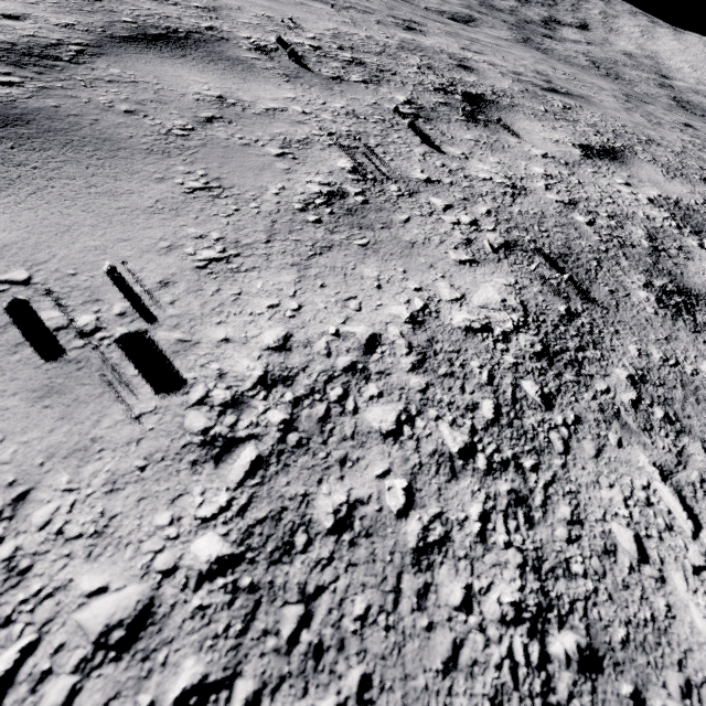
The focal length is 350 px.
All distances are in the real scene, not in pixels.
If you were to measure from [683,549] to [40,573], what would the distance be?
103 cm

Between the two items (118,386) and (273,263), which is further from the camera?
(273,263)

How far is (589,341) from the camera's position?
102 centimetres

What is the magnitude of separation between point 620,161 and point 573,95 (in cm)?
267

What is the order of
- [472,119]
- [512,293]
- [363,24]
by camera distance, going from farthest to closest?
[363,24] → [472,119] → [512,293]

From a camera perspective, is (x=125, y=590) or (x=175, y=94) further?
(x=175, y=94)

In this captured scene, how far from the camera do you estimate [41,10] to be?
1834 millimetres

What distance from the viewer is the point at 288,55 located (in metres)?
2.29

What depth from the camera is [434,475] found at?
2.11 ft

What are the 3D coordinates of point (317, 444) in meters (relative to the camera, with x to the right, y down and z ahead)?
(-0.06, 0.16, 0.64)

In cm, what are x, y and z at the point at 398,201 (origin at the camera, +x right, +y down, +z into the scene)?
(18, -58, 136)

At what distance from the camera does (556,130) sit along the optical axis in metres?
2.78

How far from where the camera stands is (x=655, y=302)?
1.26 meters

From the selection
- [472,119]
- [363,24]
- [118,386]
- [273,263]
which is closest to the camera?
[118,386]

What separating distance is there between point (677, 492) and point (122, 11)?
3.46 metres

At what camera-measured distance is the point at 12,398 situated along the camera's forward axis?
58 cm

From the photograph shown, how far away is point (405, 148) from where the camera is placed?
69.6 inches

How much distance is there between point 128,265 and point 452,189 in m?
1.31

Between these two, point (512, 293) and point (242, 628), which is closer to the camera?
point (242, 628)

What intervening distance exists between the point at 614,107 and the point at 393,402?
6.26 meters

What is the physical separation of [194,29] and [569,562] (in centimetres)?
326

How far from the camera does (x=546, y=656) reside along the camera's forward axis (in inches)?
19.7

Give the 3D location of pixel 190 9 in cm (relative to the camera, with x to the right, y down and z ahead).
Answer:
(-119, -251, 258)
